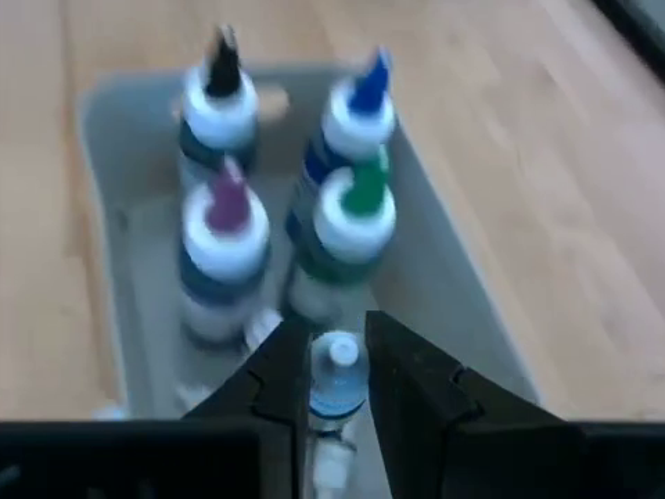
Need depth of pixel (355, 348) from the camera. [mm] Return JSON. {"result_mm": 100}
Need depth of the small white-capped bottle @ (334, 377) from the camera. [mm] Return JSON. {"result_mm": 99}
Need depth of pixel (446, 410) from the camera. [mm] Return JSON. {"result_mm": 63}
Need depth of pixel (273, 336) from the camera. [mm] Return JSON. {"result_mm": 90}
Need depth of pixel (438, 315) from the camera. [mm] Return JSON. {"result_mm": 207}
Need depth of pixel (144, 290) from the camera. [mm] Return JSON. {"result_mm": 224}
Find the distance between pixel (527, 302) and the camera. [mm] Return JSON. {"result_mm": 279}
Camera-to-pixel (506, 283) range? [mm] Return JSON. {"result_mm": 282}
